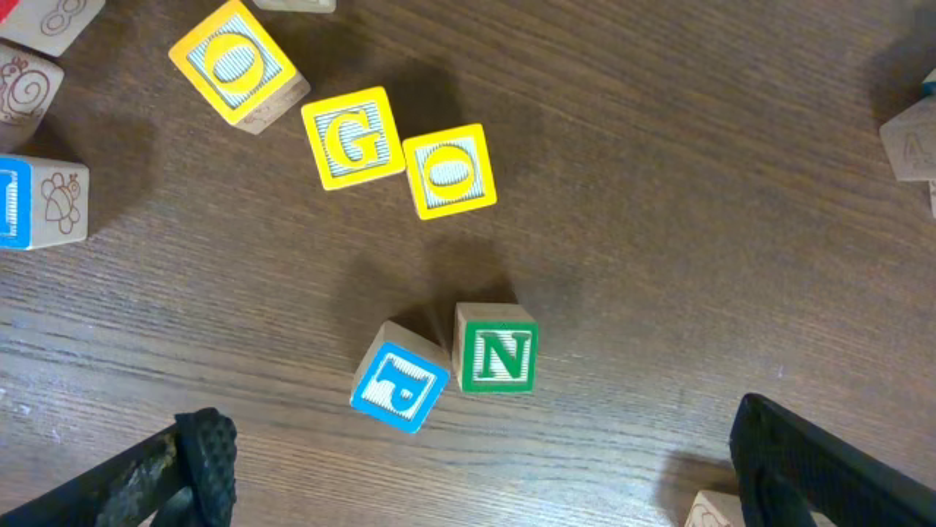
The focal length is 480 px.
How long is a straight line from the fingertips to the yellow cube at [449, 173]?
A) 10.5 centimetres
B) 4.8 centimetres
A
how far left-right is the green cube at [495, 350] relative to the hand
right: 1.1 centimetres
do i go right to grab the plain cube at [44, 183]?
A) No
B) Yes
A
Tell me whether the jaws would still fall short of the plain cube at [44, 183] once pushed 6 centimetres along their axis.
A) Yes
B) No
A
